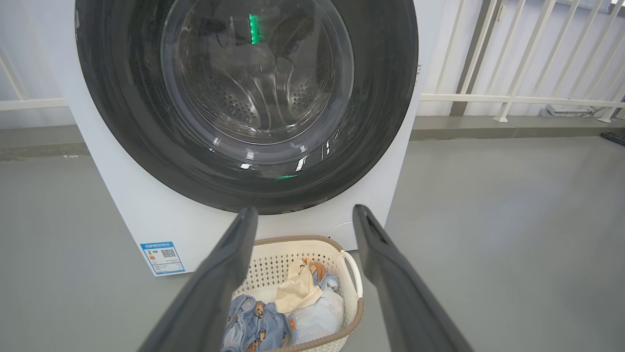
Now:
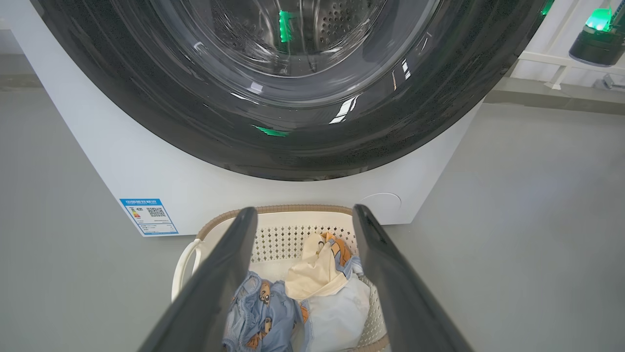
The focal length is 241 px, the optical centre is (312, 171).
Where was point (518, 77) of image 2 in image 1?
[472, 114]
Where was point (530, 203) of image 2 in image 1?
[482, 221]
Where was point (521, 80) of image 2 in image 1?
[475, 117]
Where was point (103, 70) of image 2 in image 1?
[145, 151]
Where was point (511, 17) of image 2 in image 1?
[398, 101]
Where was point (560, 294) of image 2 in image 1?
[509, 294]
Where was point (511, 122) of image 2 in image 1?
[467, 154]
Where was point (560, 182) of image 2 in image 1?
[509, 201]
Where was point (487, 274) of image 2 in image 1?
[445, 283]
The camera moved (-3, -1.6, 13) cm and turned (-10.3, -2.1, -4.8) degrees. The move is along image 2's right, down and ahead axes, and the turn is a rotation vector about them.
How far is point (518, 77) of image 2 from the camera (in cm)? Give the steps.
Match in image 1: (472, 114)
Lens distortion: too large to triangulate
Depth by eye ≈ 134.0 cm
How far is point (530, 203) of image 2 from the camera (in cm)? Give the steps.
Match in image 1: (482, 221)
Lens distortion: too large to triangulate
Depth by eye ≈ 65.6 cm
